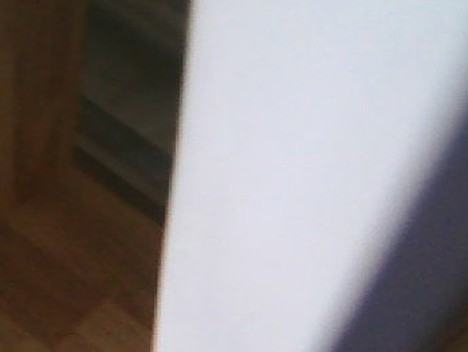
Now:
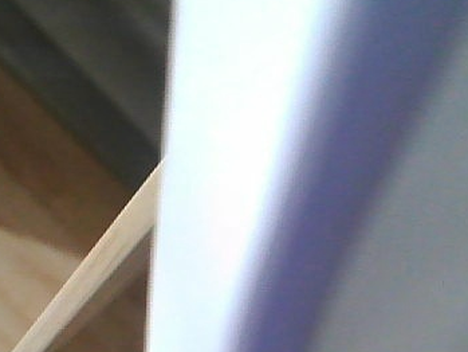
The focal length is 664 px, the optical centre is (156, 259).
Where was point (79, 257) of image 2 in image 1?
out of view
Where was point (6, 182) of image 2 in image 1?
[136, 329]
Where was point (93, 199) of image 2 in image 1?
hidden
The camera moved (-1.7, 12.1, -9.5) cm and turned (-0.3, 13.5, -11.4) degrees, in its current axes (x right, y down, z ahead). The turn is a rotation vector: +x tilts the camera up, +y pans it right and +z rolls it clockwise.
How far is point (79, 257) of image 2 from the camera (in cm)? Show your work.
Match in image 1: out of view, so can't triangulate
Estimated depth ≈ 66.8 cm
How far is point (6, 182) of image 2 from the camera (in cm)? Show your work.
Match in image 1: (136, 329)
Lens distortion: small
Corrected for the turn = (136, 329) rotated by (0.3, -13.5, 11.4) degrees = (-38, 307)
Shift in y = 307 - 182 = 125 px
Pixels from centre = 307 - 259 = 48 px
Depth = (focal length × move down - pixels from centre × move ahead) / shift = (664 × 12.1 - 48 × (-9.5)) / 125 = (8034.4 - (-456)) / 125 = 8490.4 / 125 = 67.9 cm
